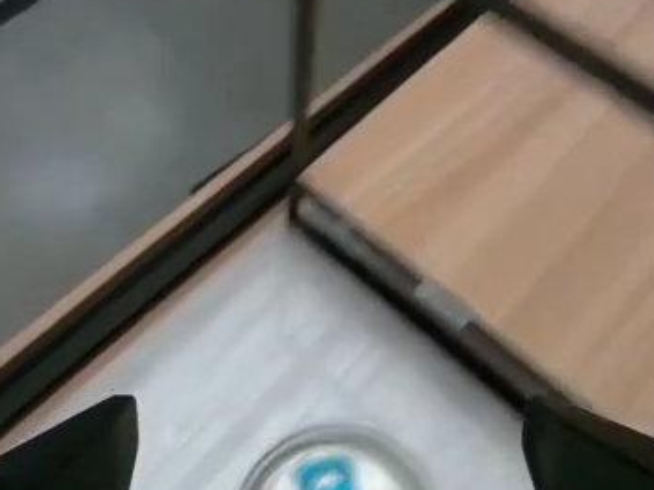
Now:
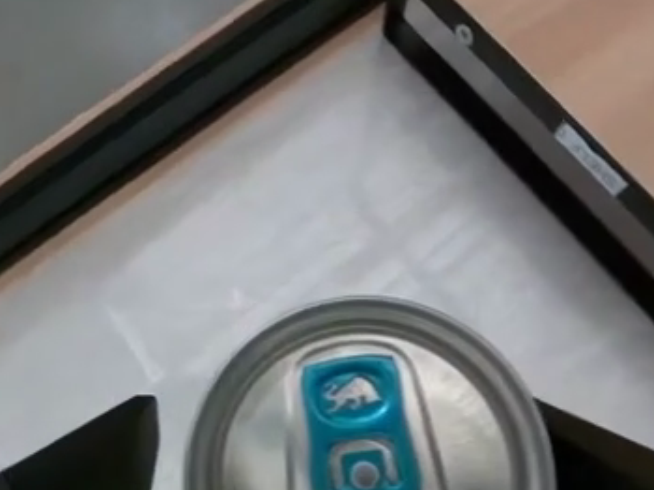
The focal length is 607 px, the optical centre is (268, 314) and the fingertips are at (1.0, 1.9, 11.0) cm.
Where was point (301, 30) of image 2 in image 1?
[224, 228]
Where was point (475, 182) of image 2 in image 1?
[369, 320]
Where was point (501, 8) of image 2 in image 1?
[375, 201]
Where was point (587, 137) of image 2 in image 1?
[441, 287]
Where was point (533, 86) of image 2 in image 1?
[400, 257]
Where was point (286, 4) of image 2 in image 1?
[213, 209]
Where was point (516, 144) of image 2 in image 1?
[394, 293]
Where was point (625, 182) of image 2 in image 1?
[468, 317]
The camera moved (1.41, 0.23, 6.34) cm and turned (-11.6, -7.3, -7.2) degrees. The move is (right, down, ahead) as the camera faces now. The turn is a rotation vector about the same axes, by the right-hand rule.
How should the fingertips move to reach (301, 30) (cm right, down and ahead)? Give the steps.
Same point in image 1: (224, 228)
Lens distortion: small
Without the rotation = (224, 228) rotated by (11.6, 7.3, 7.2) degrees = (321, 97)
Shift in y = 97 - 30 = 67 px
Pixels from centre = 97 - 314 = -217 px
Depth = (focal length · move down - pixels from centre · move ahead) / shift = (607 · 0.23 - (-217) · 6.34) / 67 = (139.61 - (-1375.78)) / 67 = 1515.39 / 67 = 22.6 cm
Right of the camera = (x - centre x) · depth / focal length = (301 - 268) · 22.6 / 607 = 1.2 cm
Down from the camera = (y - centre y) · depth / focal length = (30 - 314) · 22.6 / 607 = -10.6 cm
From the fingertips = (right, down, depth) - fingertips = (1.2, -10.6, 22.6) - (1.0, 1.9, 11.0) = (0.2, -12.5, 11.6) cm
Between the fingers? no
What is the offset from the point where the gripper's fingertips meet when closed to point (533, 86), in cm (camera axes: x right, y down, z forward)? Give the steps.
Same point in image 1: (400, 257)
Lens distortion: small
Without the rotation = (400, 257) rotated by (11.6, 7.3, 7.2) degrees = (506, 148)
Shift in y = 148 - 86 = 62 px
Pixels from centre = 148 - 314 = -166 px
Depth = (focal length · move down - pixels from centre · move ahead) / shift = (607 · 0.23 - (-166) · 6.34) / 62 = (139.61 - (-1052.44)) / 62 = 1192.05 / 62 = 19.2 cm
Right of the camera = (x - centre x) · depth / focal length = (533 - 268) · 19.2 / 607 = 8.4 cm
Down from the camera = (y - centre y) · depth / focal length = (86 - 314) · 19.2 / 607 = -7.2 cm
From the fingertips = (right, down, depth) - fingertips = (8.4, -7.2, 19.2) - (1.0, 1.9, 11.0) = (7.4, -9.1, 8.2) cm
Between the fingers? no
